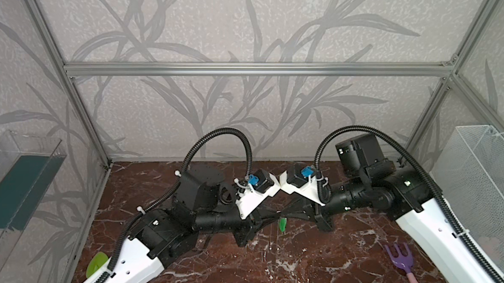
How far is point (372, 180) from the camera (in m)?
0.521
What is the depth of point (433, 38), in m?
0.918
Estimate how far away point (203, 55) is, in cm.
95.4
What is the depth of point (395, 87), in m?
1.047
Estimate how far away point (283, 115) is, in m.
1.129
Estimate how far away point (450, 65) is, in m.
0.951
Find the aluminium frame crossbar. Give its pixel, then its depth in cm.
(73, 69), 95.0 cm
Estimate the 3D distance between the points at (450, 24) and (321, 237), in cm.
72.1
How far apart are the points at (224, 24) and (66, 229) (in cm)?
80.6
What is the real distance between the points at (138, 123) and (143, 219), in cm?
74.3
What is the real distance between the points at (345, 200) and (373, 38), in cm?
61.6
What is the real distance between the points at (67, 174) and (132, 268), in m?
0.738
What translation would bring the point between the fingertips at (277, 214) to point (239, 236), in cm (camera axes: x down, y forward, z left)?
3.6, -6.0, 7.8
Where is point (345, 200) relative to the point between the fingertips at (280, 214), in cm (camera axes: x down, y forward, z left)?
-3.3, -9.0, -10.5
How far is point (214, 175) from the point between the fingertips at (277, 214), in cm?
19.4
